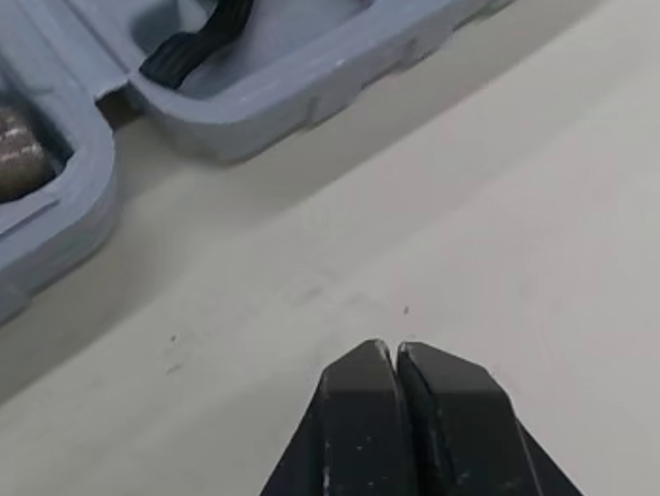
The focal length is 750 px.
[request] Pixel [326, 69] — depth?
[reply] Approx. 135 millimetres.
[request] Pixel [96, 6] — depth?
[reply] Approx. 138 millimetres.
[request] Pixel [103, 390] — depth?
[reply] Approx. 131 millimetres.
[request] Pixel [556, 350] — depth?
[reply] Approx. 142 millimetres.
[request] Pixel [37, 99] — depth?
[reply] Approx. 129 millimetres.
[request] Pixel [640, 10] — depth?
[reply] Approx. 177 millimetres.
